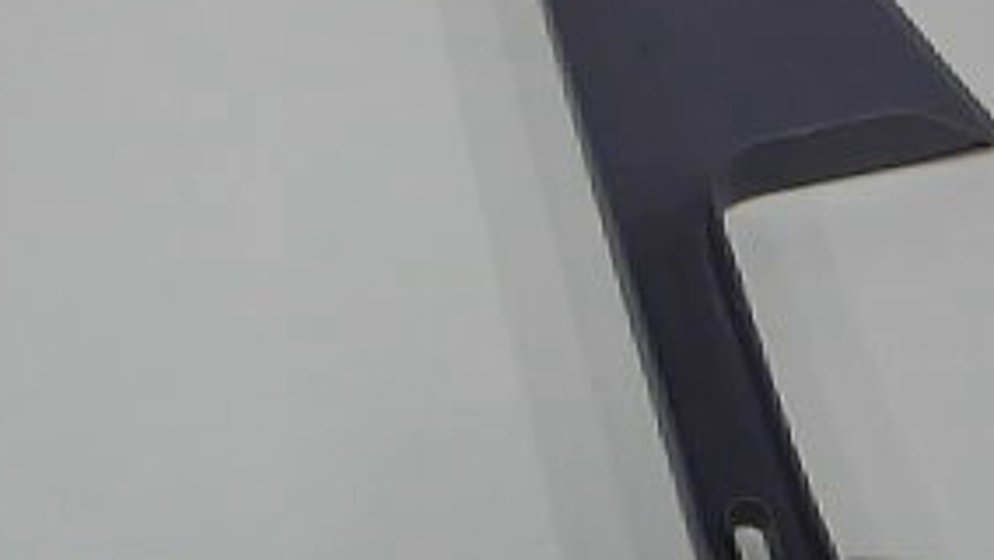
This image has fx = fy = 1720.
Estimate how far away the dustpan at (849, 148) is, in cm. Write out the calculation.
True size ≈ 11.6 cm
Edges: (603, 218), (984, 110)
Apparent size = sqrt((984 - 603)^2 + (218 - 110)^2) = 396 px
Depth = focal length * true size / apparent size = 1720 * 11.6 / 396 = 50.4 cm
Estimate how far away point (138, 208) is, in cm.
51.1
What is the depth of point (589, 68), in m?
0.527
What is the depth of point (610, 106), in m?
0.516
